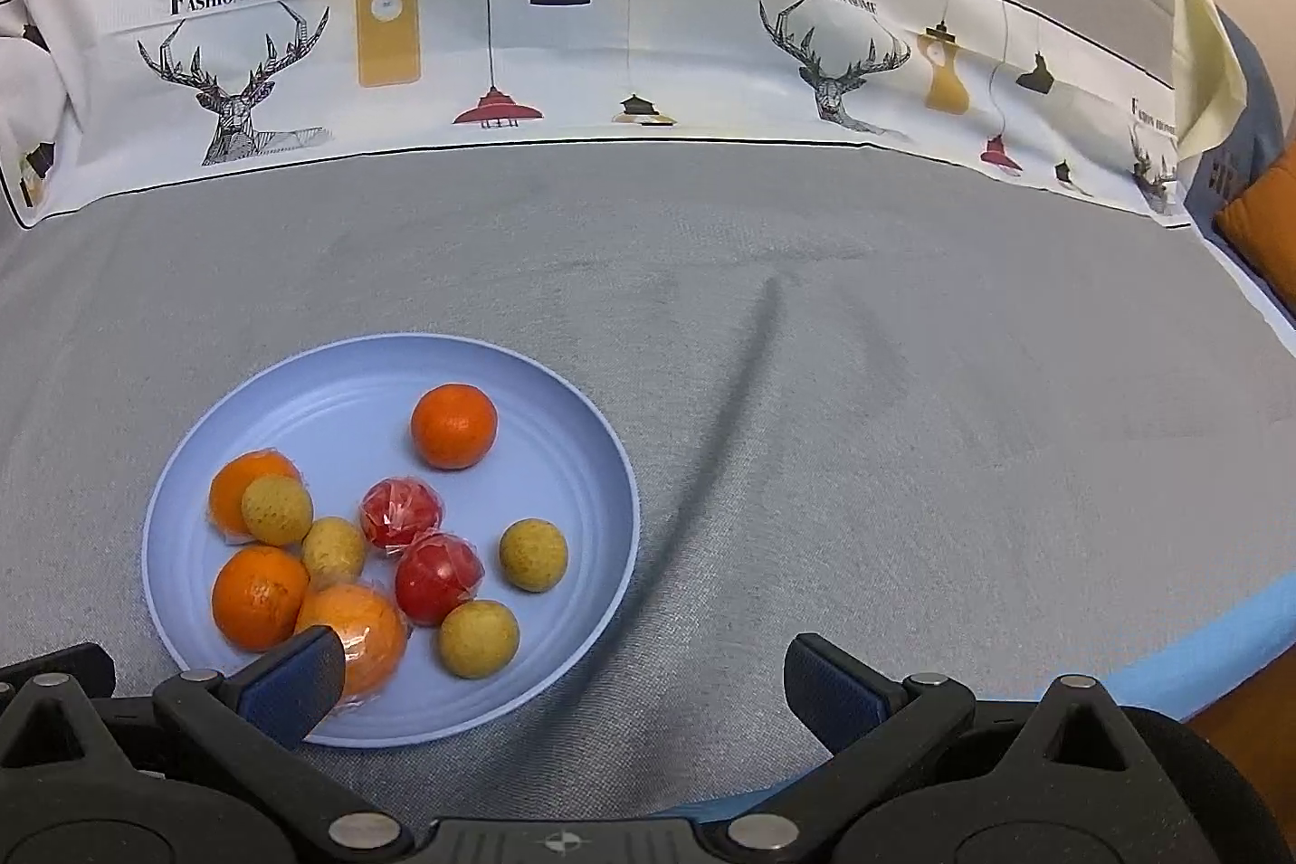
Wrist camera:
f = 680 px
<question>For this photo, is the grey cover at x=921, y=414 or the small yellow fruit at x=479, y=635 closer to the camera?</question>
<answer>the small yellow fruit</answer>
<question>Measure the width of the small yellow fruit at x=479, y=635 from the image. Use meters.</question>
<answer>~0.028 m</answer>
